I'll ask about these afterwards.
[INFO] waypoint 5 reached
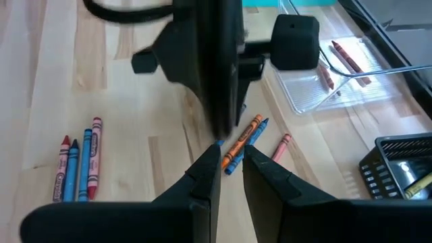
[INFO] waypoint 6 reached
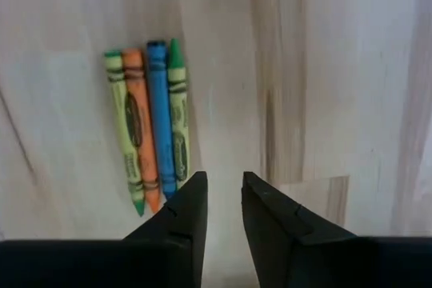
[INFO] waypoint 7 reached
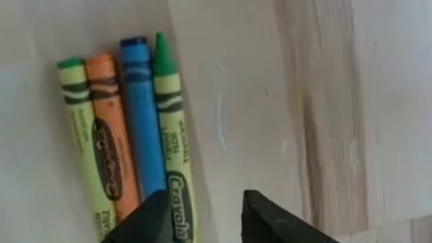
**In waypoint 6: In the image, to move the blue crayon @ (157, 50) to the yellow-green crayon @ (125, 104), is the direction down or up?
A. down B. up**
A. down

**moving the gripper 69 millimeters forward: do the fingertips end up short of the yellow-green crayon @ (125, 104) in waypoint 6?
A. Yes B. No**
B. No

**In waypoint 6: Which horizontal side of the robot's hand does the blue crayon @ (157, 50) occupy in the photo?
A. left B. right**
A. left

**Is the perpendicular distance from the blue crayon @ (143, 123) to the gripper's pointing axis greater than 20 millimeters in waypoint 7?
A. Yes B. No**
A. Yes

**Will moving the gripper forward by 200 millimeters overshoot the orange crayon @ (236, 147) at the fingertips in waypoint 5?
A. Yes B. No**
A. Yes

